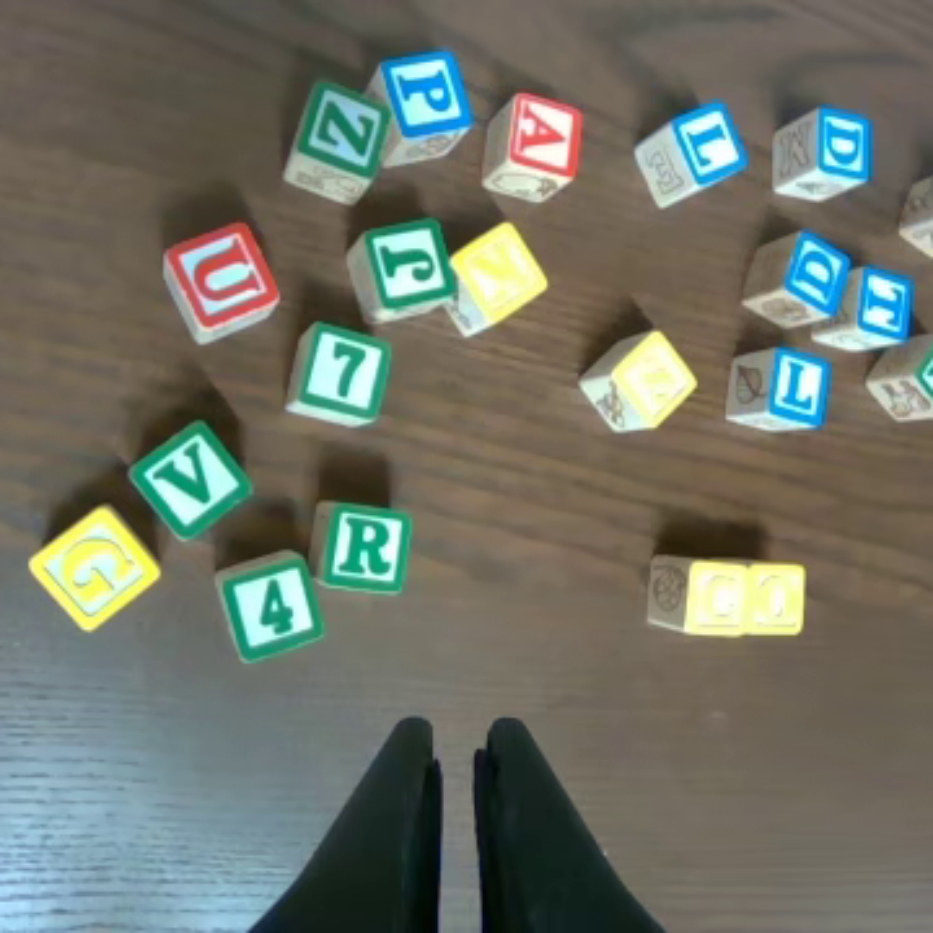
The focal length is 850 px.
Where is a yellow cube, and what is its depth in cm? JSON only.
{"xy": [498, 270], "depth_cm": 32.1}
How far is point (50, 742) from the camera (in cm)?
29.3
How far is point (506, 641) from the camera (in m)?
0.35
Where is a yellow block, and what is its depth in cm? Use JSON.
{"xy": [654, 377], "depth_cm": 34.6}
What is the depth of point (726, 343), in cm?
39.2
